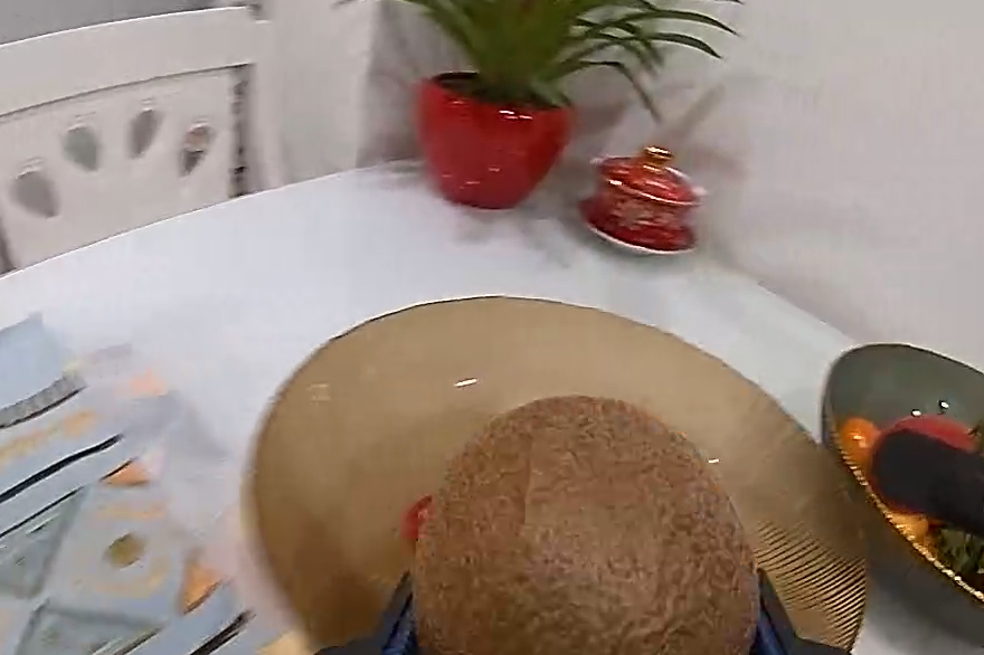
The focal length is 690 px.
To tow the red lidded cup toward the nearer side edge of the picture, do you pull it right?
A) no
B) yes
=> B)
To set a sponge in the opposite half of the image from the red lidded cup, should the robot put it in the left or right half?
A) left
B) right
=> A)
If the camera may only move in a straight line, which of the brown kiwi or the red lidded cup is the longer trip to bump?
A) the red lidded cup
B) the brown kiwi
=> A)
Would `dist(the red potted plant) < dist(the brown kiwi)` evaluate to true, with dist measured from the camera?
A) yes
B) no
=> B)
